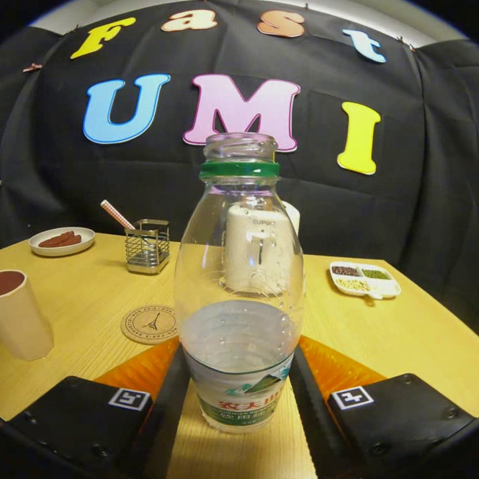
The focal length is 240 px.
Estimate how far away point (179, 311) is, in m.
0.104
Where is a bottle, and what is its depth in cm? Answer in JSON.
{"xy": [239, 272], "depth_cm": 9.2}
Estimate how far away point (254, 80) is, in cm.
58.3
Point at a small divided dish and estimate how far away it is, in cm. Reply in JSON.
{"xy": [361, 279], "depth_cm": 46.1}
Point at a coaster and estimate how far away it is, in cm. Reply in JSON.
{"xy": [150, 323], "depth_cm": 28.7}
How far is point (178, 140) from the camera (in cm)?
63.9
